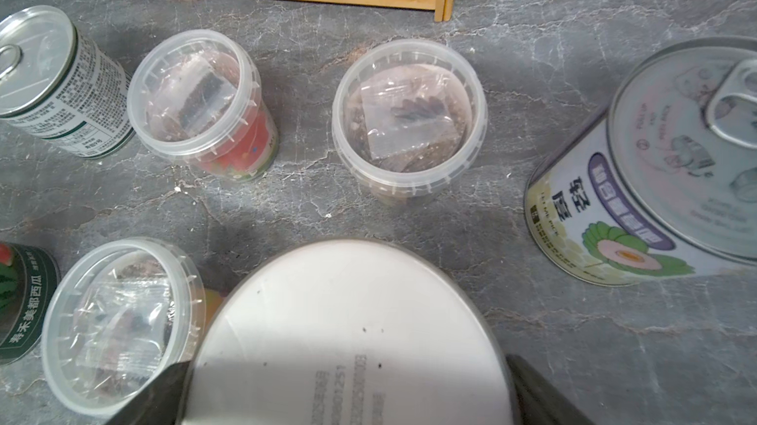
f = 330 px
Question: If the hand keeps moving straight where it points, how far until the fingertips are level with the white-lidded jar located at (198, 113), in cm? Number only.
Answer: 11.0

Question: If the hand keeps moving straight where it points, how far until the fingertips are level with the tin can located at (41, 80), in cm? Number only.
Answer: 14.6

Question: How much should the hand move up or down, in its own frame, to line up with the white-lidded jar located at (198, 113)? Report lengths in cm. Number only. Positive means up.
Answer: 4.8

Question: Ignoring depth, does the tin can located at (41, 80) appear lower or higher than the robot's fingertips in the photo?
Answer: higher

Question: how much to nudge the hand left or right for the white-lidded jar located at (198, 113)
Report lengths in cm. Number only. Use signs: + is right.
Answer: -7.7

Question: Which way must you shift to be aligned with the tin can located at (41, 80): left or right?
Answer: left

